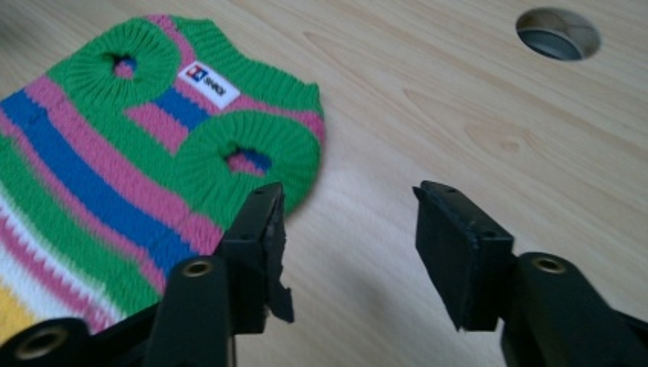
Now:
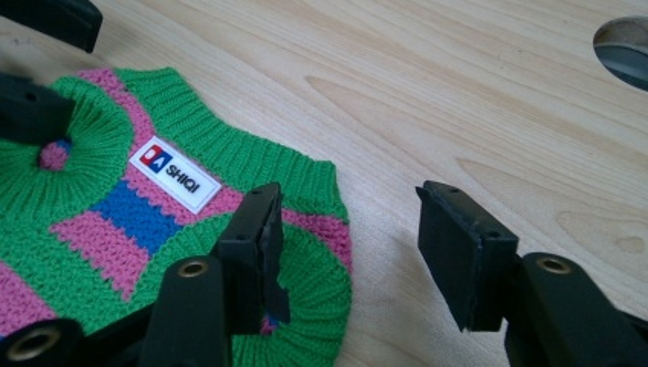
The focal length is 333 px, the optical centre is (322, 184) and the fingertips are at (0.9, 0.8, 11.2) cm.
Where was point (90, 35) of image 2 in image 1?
out of view
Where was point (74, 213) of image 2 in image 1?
[139, 103]
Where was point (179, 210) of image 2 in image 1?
[211, 106]
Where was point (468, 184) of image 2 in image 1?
[409, 106]
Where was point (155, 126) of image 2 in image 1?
[196, 54]
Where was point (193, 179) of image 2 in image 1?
[221, 87]
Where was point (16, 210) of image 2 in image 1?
[101, 98]
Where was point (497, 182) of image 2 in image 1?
[429, 106]
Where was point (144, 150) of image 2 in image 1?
[189, 68]
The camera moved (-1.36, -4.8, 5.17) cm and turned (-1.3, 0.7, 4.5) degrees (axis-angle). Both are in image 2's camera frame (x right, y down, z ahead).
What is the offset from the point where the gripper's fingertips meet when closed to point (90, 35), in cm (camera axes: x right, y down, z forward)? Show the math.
Same point in image 1: out of view, so can't triangulate
Depth ≈ 15.0 cm
Right of the camera ≈ -10.6 cm
Down from the camera ≈ -6.8 cm
From the fingertips = (right, down, depth) - fingertips = (-10.6, -6.8, 15.0) - (0.9, 0.8, 11.2) = (-11.5, -7.6, 3.8) cm
Between the fingers? no
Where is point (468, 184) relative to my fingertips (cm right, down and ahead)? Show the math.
Same point in image 1: (409, 106)
Lens distortion: small
Without the rotation = (409, 106) rotated by (1.3, -0.7, -4.5) degrees = (398, 92)
Shift in y = 92 - 184 = -92 px
Pixels from centre = 92 - 184 = -92 px
Depth = (focal length · move down - pixels from centre · move ahead) / shift = (333 · (-4.8) - (-92) · 5.17) / (-92) = (-1598.4 - (-475.64)) / (-92) = -1122.76 / (-92) = 12.2 cm
Right of the camera = (x - centre x) · depth / focal length = (468 - 322) · 12.2 / 333 = 5.3 cm
Down from the camera = (y - centre y) · depth / focal length = (184 - 184) · 12.2 / 333 = 0.0 cm
From the fingertips = (right, down, depth) - fingertips = (5.3, 0.0, 12.2) - (0.9, 0.8, 11.2) = (4.4, -0.8, 1.0) cm
Between the fingers? maybe
